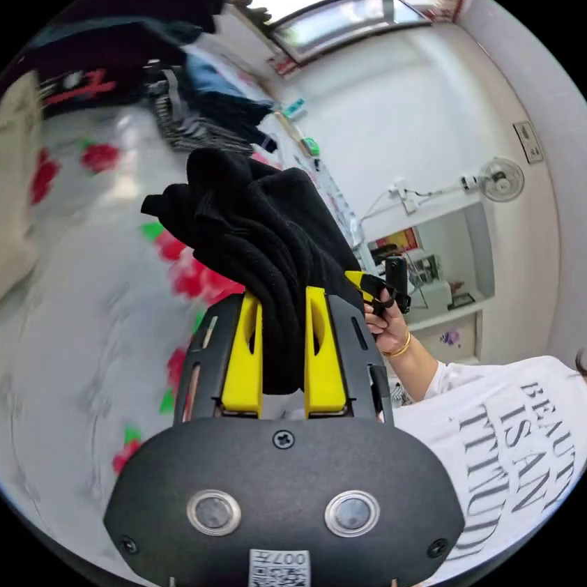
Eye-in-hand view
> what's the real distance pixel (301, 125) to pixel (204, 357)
231.2 centimetres
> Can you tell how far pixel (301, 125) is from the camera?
157.7 centimetres
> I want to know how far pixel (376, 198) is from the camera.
170.4 centimetres
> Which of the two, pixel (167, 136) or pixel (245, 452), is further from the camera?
pixel (167, 136)
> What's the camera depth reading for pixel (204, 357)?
7.5 centimetres
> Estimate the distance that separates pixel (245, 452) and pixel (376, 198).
209.6 centimetres
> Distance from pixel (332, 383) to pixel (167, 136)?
59.0 centimetres
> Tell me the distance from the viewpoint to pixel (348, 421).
5.3 centimetres
